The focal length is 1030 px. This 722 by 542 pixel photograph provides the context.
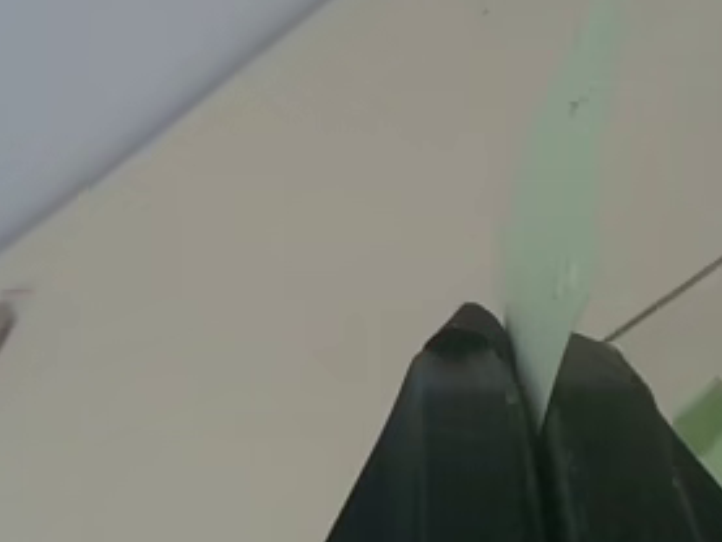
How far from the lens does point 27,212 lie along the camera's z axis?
0.722 metres

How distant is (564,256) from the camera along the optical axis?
8.6cm

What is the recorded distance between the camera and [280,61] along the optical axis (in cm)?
62.8

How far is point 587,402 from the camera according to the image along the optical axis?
7.6 centimetres

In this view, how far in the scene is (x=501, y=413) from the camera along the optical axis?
7.4 centimetres

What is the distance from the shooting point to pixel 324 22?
0.623 metres

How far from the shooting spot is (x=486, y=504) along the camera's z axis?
6.7cm

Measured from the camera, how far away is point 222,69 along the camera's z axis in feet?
2.169
